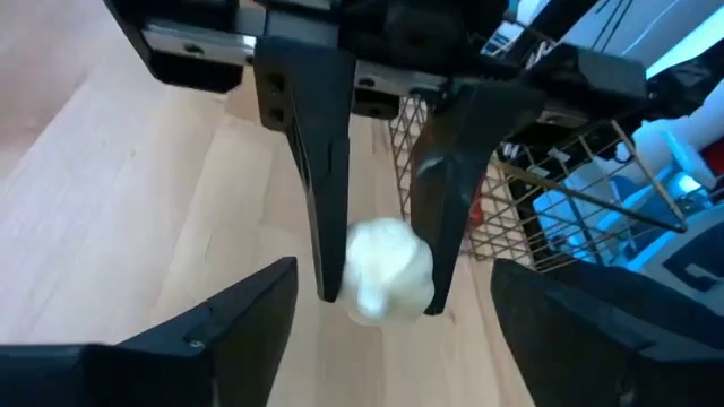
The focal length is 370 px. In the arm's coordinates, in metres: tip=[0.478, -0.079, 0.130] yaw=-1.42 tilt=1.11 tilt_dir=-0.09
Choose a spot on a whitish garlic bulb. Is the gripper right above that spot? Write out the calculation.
Whitish garlic bulb: pixel (388, 288)
Spot straight below the gripper: (394, 275)
Gap right in the image ≈ -0.001 m
Gap up in the image ≈ -0.004 m
Image right, in the arm's axes = (cos(yaw), sin(yaw)) = (cos(-1.42), sin(-1.42)) = (0.150, -0.989)
Image up, in the arm's axes = (-sin(yaw), cos(yaw)) = (0.989, 0.150)
Move = gap right * image right + gap up * image up = -0.001 * (0.150, -0.989) + (-0.004) * (0.989, 0.150) = (-0.004, 0.000) m
Target = tip + move = (0.478, -0.079) + (-0.004, 0.000) = (0.474, -0.079) m
Length of the move = sqrt((-0.004)^2 + 0.000^2) = 0.004 m
Lined up (within 0.02 m)? 0.004 < 0.02, so yes
